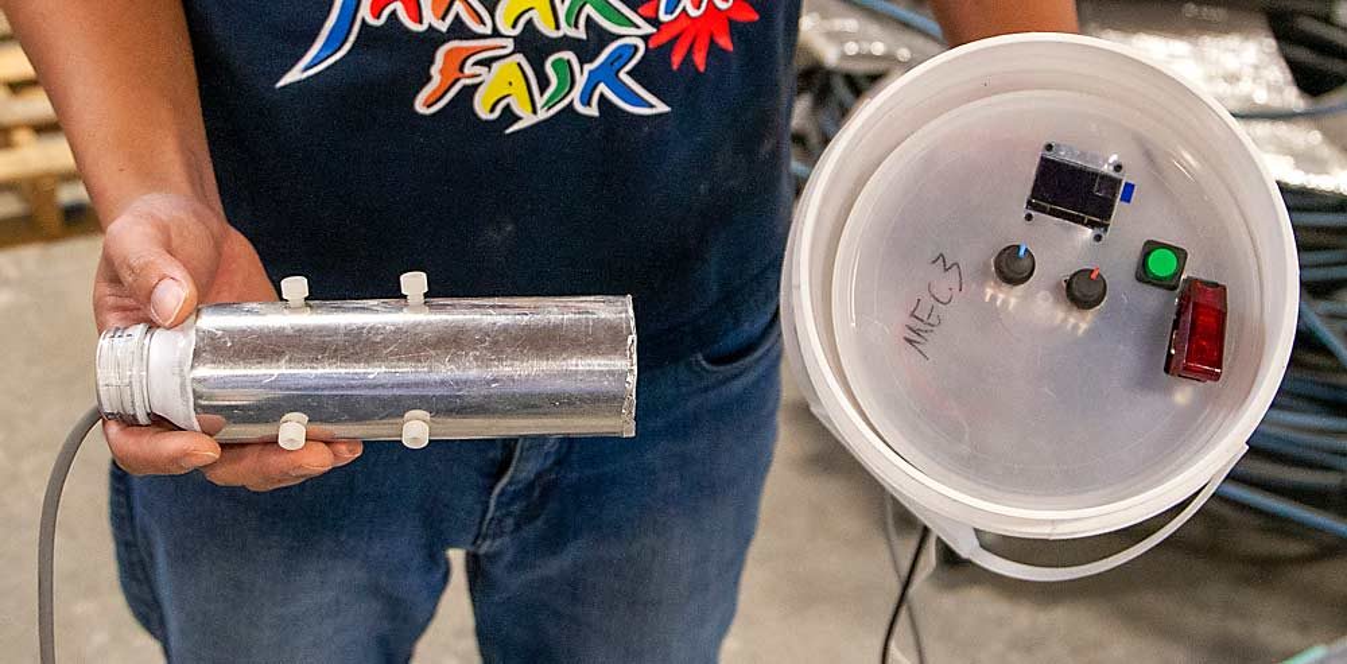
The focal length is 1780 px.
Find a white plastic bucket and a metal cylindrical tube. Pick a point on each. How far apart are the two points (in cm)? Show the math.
White plastic bucket: at (1025, 349), depth ≈ 70.0 cm
Metal cylindrical tube: at (384, 371), depth ≈ 64.8 cm
Offset in the image plane ≈ 24.4 cm
Depth offset = 70.0 - 64.8 = 5.2 cm
Straight-line distance = sqrt(offset in the image plane^2 + depth offset^2) = sqrt(24.4^2 + 5.2^2) = 24.9 cm
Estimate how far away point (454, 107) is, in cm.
71.4
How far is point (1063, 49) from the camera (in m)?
0.677
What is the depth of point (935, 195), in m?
0.708
